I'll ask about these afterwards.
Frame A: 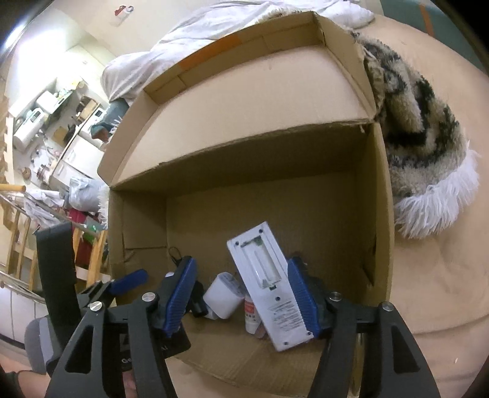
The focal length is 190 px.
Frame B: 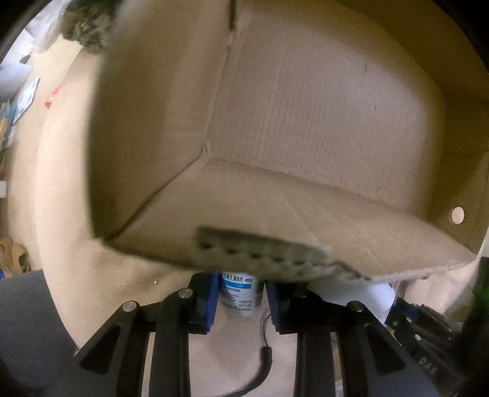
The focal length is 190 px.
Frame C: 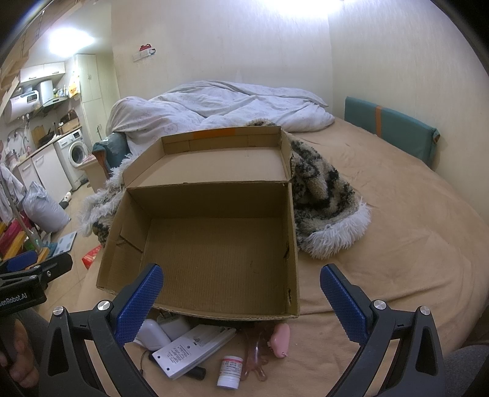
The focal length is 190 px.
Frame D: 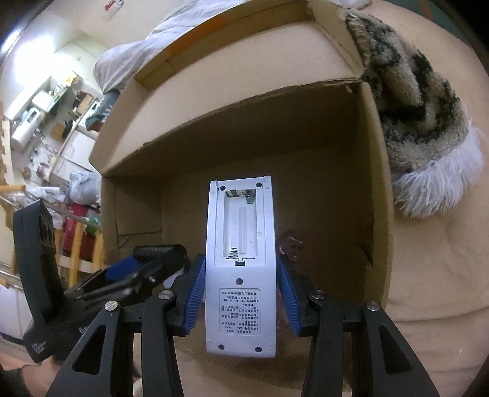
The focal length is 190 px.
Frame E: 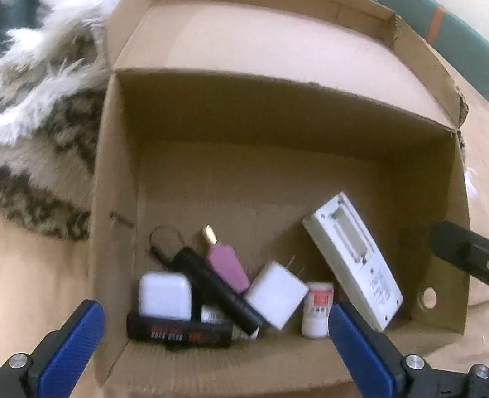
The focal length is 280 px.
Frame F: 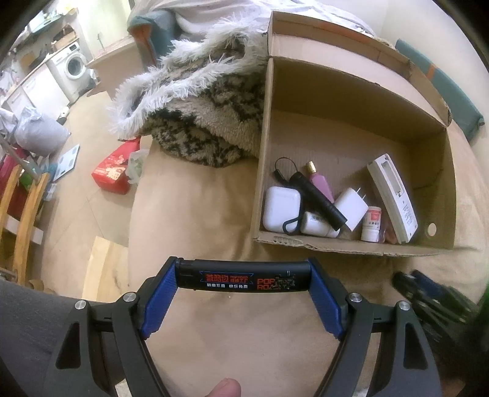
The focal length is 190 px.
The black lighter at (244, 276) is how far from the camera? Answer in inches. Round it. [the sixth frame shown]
4

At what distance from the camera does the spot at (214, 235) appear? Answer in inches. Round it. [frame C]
13

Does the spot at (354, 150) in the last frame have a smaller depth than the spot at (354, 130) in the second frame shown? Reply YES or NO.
NO

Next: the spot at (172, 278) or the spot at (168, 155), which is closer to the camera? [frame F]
spot at (172, 278)

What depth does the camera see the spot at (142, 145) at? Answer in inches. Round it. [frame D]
5

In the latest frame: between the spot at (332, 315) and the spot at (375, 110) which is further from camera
spot at (375, 110)

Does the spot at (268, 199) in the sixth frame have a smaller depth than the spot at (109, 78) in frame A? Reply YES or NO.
YES

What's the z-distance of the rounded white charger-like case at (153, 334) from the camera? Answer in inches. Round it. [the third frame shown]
8

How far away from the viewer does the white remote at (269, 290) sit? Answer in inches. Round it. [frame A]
6

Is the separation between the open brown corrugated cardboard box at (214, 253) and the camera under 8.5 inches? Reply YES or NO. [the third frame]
NO

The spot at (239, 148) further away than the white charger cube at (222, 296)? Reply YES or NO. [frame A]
NO

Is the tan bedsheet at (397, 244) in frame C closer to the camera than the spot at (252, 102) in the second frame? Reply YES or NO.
NO

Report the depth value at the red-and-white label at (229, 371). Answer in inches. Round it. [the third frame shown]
7

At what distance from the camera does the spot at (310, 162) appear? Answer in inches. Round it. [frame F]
9

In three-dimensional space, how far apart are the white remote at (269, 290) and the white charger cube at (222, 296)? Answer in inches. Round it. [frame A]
3

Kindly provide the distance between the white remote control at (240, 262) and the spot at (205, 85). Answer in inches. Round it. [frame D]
5

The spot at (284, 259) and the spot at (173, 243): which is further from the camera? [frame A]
spot at (173, 243)

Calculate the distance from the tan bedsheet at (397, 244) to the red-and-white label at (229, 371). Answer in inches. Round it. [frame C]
16

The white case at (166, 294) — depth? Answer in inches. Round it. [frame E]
8

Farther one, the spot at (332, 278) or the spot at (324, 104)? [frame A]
spot at (332, 278)

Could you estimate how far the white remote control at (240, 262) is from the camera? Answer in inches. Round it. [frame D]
4

